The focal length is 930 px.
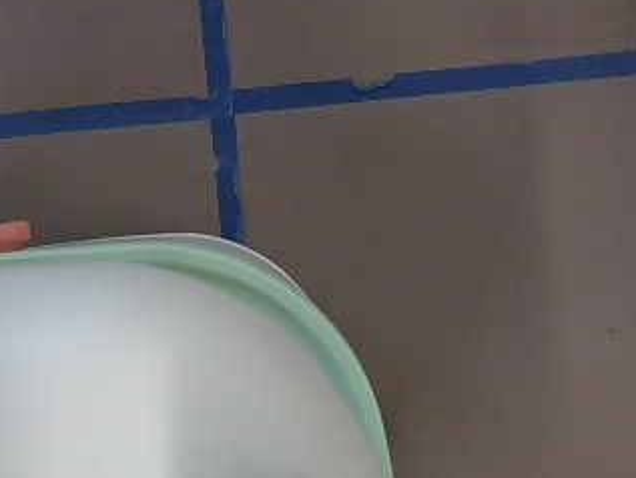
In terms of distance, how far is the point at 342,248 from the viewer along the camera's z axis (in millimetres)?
386

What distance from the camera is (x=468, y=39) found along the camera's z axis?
0.384 meters

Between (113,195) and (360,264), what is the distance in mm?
106

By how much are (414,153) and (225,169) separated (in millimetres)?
78

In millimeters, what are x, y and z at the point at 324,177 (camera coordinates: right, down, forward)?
(2, -25, 384)

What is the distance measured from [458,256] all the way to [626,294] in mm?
72

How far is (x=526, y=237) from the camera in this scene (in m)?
0.391

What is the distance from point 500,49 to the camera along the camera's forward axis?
38.5 cm

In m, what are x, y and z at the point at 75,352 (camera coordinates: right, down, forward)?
(-0.047, 0.022, 0.179)

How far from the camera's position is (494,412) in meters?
0.394

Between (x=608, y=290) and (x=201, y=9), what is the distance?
0.205 m

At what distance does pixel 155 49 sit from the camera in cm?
37.6

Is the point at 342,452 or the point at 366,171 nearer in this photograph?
the point at 342,452

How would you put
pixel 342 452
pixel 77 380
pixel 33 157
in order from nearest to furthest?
pixel 77 380 → pixel 342 452 → pixel 33 157

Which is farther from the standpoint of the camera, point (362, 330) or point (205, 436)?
point (362, 330)

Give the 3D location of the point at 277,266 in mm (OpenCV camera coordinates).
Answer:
(-17, 11, 384)

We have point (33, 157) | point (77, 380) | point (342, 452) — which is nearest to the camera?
point (77, 380)

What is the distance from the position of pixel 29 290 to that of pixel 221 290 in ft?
0.134

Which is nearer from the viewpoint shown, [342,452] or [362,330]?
[342,452]

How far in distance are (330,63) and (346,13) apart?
2.1 centimetres

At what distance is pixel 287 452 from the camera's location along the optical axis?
0.186m

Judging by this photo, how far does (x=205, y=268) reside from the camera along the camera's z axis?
208 mm

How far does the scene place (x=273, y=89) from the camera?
38.0 cm
